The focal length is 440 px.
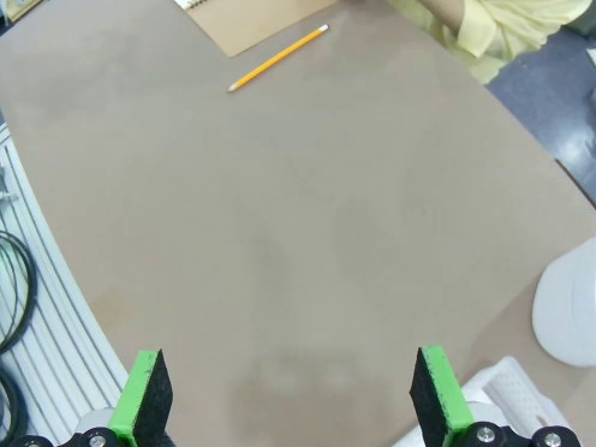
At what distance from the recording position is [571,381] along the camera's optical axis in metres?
0.431

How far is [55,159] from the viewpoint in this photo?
54.1 centimetres

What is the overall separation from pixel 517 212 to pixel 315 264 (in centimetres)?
26.4

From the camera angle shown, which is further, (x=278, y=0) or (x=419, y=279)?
(x=278, y=0)

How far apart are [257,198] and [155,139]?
0.163 m

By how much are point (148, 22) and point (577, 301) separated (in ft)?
2.280

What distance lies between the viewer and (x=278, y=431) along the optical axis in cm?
42.6

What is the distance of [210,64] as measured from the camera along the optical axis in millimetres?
583

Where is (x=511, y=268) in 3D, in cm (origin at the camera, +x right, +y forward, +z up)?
(25.6, 47.9, -5.3)

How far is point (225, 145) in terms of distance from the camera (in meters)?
0.538

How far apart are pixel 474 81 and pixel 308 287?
37.6 centimetres

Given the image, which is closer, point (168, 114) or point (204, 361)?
point (204, 361)

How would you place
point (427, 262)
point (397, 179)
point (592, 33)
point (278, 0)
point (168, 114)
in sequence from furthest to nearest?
1. point (592, 33)
2. point (278, 0)
3. point (168, 114)
4. point (397, 179)
5. point (427, 262)

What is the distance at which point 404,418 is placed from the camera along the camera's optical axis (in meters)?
0.428

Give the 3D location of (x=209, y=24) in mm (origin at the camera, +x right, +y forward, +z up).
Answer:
(-134, 609, 303)

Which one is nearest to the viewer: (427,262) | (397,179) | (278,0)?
(427,262)

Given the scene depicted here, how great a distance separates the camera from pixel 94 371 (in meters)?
0.577

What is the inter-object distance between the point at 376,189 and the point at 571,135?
1530mm

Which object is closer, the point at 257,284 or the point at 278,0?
the point at 257,284

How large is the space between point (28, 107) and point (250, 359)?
510mm

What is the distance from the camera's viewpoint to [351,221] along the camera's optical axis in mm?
502

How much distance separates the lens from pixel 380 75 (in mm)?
571

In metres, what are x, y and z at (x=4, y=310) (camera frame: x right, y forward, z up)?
(-0.496, 0.609, -0.143)
